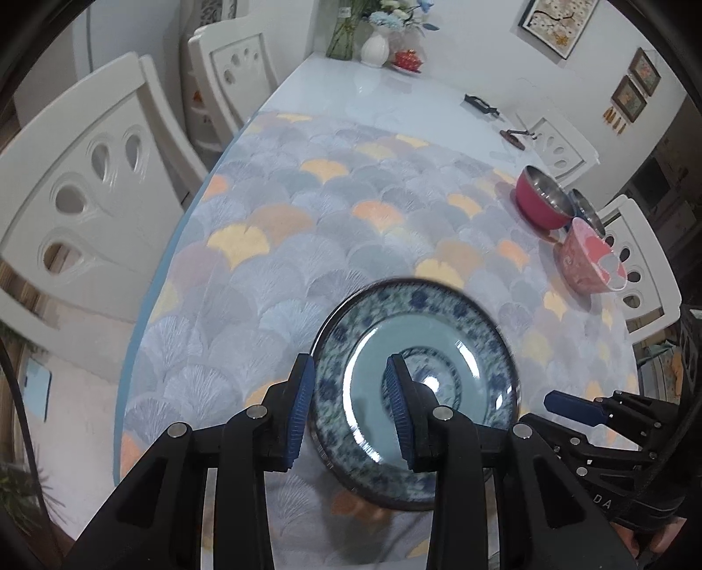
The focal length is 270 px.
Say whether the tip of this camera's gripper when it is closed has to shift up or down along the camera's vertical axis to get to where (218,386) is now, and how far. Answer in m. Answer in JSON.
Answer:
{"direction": "down", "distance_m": 0.031}

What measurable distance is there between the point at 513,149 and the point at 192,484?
2.793ft

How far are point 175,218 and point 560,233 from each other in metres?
0.666

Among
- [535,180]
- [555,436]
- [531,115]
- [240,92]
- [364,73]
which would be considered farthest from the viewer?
[531,115]

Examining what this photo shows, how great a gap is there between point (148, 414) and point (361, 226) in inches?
9.94

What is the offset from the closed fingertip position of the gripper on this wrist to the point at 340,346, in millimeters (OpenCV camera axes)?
(-5, 1, 49)

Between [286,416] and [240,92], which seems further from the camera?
[240,92]

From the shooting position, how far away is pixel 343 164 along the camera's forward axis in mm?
309

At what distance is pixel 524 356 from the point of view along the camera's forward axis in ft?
0.770

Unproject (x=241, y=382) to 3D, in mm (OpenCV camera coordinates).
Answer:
(-75, 63, 172)

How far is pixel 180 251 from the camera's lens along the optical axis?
0.672 feet

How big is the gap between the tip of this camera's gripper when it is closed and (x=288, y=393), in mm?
46

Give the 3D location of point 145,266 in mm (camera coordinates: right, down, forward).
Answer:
(-273, -36, 289)

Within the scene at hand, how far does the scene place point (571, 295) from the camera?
308 mm

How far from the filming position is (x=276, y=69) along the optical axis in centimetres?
58.4

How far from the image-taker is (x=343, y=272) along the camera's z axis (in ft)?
0.762

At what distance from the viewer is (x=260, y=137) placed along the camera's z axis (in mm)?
306

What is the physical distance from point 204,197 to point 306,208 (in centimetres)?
10.8

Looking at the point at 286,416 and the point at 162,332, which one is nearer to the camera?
the point at 286,416

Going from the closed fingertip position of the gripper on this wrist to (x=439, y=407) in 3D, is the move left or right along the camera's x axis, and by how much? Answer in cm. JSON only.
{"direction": "right", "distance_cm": 3.0}

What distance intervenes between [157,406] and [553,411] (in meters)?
0.304

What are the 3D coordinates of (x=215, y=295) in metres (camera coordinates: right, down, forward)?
(-0.105, 0.002, 0.196)

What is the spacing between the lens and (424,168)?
0.347 meters

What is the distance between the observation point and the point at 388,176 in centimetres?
31.7

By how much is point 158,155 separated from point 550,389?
0.590m

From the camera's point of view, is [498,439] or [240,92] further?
[240,92]

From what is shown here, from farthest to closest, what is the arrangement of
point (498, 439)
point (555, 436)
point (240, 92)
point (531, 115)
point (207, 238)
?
point (531, 115) > point (240, 92) > point (207, 238) > point (555, 436) > point (498, 439)
